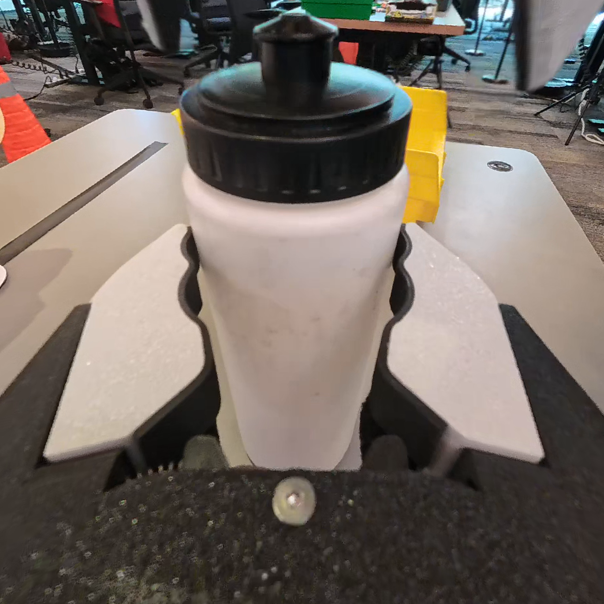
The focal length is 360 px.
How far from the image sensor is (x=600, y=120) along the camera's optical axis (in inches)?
96.12

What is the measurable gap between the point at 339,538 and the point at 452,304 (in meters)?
0.06

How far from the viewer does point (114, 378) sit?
2.87 inches

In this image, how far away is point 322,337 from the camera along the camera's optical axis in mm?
118

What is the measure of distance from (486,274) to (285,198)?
12.66 inches

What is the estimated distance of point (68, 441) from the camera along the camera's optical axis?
0.06 meters

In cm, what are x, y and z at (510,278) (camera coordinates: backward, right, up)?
(-34.2, 20.1, 2.6)

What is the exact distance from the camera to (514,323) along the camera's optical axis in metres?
0.08

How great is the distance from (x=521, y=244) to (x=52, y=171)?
0.60 m

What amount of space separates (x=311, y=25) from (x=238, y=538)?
0.10m

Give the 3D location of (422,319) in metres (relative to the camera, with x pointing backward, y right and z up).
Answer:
(-0.085, 0.029, -0.003)

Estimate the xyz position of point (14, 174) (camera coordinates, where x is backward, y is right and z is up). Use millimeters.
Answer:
(-466, -394, 178)

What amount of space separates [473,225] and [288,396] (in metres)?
0.35

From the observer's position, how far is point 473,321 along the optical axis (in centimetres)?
8.5

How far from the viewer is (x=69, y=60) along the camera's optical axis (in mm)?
3378

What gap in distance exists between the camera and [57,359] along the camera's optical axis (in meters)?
0.08

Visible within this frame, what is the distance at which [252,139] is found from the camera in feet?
0.24
